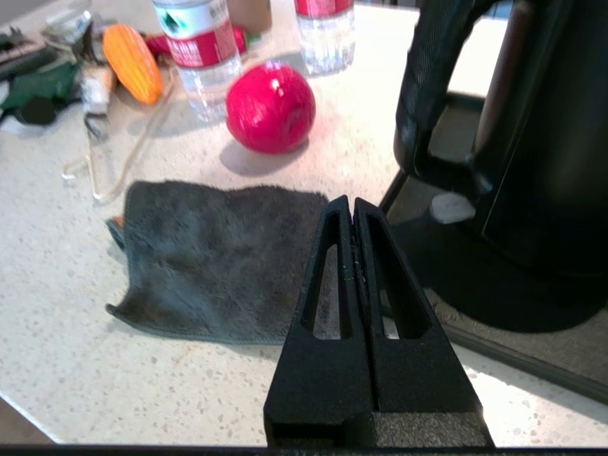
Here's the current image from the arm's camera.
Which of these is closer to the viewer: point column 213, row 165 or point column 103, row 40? Point column 213, row 165
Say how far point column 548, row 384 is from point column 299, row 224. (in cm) 18.2 centimetres
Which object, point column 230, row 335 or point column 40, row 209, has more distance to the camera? Point column 40, row 209
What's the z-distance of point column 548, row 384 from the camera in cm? 22.8 centimetres
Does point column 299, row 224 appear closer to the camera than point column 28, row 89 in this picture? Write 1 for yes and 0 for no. 1
